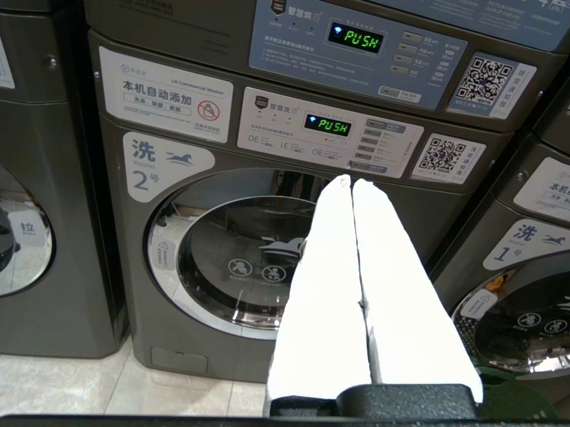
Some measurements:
Operator: Which of these is closer to the viewer: the surface at x=187, y=107 or the surface at x=126, y=197?
Robot: The surface at x=187, y=107.
Operator: So how far away from us is the surface at x=164, y=376 in this picture?
Robot: 1197 mm.
Operator: How far does the camera sit from the surface at x=138, y=244?
Robot: 823 mm.
Operator: Is the surface at x=81, y=174 out past 300 mm from the camera?
Robot: Yes.
Operator: Can you tell me whether the surface at x=42, y=382 or the surface at x=548, y=209 is closer to the camera?
Robot: The surface at x=548, y=209.
